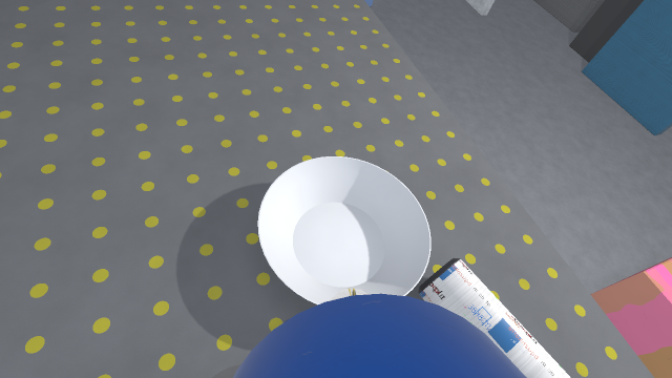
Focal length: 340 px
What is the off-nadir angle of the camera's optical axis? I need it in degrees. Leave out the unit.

37

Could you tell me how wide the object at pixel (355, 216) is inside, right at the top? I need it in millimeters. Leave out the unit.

166

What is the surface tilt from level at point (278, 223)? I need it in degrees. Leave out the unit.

47

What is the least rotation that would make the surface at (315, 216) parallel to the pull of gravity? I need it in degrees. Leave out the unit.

90

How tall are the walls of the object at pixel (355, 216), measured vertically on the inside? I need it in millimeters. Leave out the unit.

39

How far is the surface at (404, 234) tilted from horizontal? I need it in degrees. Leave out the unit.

48

